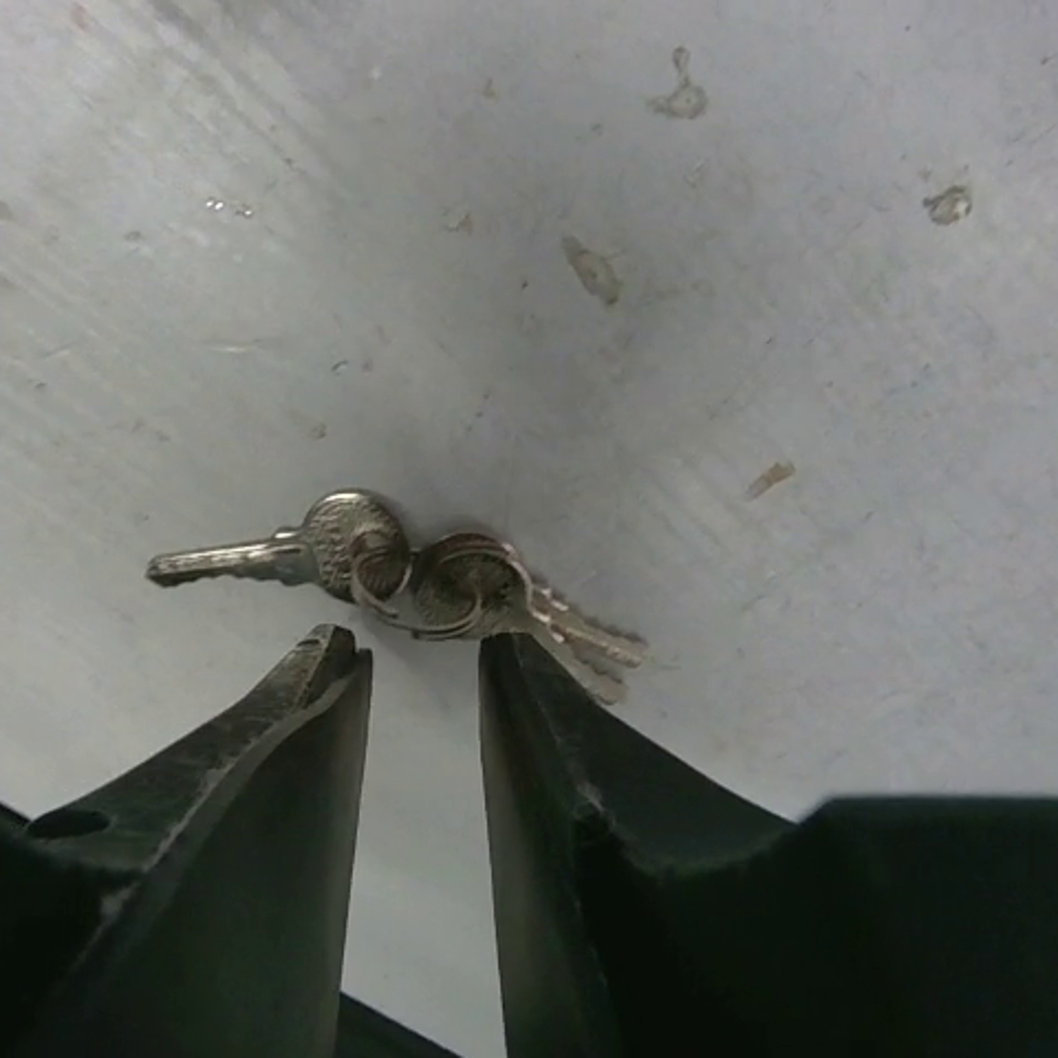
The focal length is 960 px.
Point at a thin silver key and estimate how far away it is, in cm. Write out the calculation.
Location: (481, 596)
Endpoints: (412, 571), (645, 653)
Apparent size = √((645 − 412)² + (653 − 571)²) = 247 px
Real size ≈ 4.2 cm
Depth = focal length × real size / apparent size = 960 × 4.2 / 247 = 16.3 cm
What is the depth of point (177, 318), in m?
0.134
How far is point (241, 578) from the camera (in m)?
0.159
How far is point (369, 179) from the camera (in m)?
0.122
